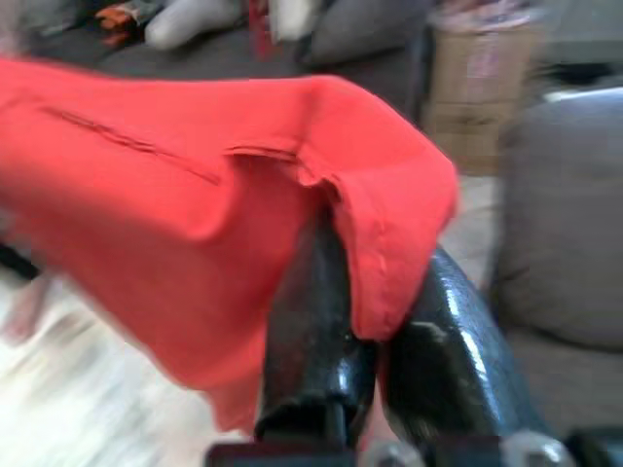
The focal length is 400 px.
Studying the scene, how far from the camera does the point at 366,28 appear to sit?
2.636ft

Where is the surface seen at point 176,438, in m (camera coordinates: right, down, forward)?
(-0.262, 0.416, 0.788)

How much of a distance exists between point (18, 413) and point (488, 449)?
105.1 centimetres

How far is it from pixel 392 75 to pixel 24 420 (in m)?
1.055

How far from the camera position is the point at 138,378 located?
0.866 m

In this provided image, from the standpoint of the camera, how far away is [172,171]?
103 millimetres

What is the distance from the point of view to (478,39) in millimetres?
917

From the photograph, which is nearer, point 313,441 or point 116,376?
point 313,441

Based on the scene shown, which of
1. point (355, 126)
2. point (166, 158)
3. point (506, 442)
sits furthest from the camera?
point (166, 158)

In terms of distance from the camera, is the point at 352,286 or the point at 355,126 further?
the point at 355,126

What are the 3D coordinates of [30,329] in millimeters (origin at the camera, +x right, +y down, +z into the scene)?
(-669, 240, 956)

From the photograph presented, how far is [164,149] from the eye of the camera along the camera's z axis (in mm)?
105

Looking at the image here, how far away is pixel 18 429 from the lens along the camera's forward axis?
80.4 centimetres

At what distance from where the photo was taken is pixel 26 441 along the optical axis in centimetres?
78.8

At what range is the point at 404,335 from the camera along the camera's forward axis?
0.060m

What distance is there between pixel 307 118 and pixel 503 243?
1.306 feet

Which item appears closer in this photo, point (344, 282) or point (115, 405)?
point (344, 282)

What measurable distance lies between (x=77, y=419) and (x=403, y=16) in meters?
1.051

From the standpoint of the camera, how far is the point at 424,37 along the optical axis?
32.41 inches

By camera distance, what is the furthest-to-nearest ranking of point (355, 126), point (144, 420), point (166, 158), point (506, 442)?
point (144, 420) > point (166, 158) > point (355, 126) > point (506, 442)

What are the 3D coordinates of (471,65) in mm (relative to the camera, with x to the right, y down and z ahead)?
(399, -401, 958)

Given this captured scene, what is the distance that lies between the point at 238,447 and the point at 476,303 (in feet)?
0.140

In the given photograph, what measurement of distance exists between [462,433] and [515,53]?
1.069 meters
